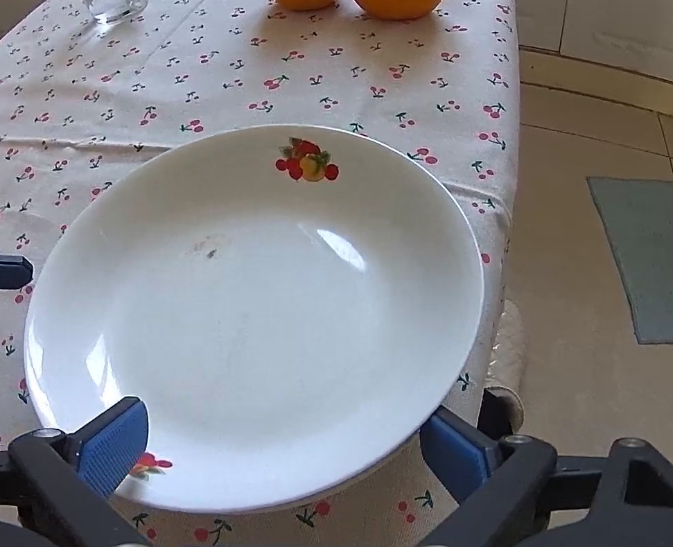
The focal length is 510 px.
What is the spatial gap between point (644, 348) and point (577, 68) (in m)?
0.697

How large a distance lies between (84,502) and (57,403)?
0.105 m

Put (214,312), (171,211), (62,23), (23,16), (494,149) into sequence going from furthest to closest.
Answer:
1. (23,16)
2. (62,23)
3. (494,149)
4. (171,211)
5. (214,312)

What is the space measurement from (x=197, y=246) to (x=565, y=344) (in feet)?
2.419

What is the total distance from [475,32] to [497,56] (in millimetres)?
36

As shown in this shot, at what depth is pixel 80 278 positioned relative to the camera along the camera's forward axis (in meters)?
0.193

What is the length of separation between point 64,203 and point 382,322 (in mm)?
227

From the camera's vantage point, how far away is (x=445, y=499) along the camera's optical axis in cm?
18.1

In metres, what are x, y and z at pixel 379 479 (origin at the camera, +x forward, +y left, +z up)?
(0.187, -0.018, -0.078)

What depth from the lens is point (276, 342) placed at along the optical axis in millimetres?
188

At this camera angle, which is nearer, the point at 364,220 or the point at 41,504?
the point at 41,504

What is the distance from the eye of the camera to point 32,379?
15.2cm

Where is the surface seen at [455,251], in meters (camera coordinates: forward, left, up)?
(0.175, -0.041, 0.008)

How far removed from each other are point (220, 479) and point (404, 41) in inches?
13.16

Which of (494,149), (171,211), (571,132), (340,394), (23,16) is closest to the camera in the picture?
(340,394)

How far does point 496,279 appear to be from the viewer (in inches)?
9.57

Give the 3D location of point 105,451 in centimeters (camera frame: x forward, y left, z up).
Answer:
(10.2, 5.1, -4.0)

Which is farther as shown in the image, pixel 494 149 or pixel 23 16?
pixel 23 16

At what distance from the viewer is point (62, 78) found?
389 millimetres

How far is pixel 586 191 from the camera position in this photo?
0.965 metres

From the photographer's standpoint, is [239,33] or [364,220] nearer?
[364,220]

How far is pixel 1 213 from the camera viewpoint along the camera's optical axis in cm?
29.9

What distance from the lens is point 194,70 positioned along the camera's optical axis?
364 mm
